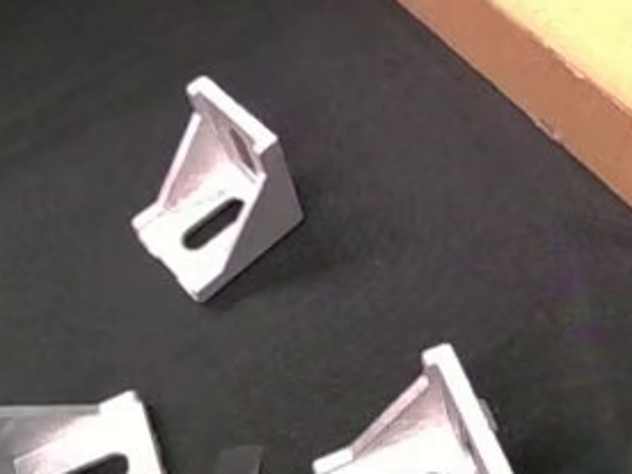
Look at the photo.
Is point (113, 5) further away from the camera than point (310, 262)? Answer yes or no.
yes

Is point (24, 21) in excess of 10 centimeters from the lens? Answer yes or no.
yes

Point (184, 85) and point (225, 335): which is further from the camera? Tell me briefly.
Of point (184, 85) and point (225, 335), the one with the larger depth is point (184, 85).

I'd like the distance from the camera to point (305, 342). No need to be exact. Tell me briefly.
The distance between the lens and point (305, 342) is 25 centimeters.

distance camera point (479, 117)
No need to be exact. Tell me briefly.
Along the camera's viewing axis, point (479, 117) is 28 centimeters out.

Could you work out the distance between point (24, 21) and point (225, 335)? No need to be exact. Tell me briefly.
Point (24, 21) and point (225, 335) sit about 17 centimeters from each other.

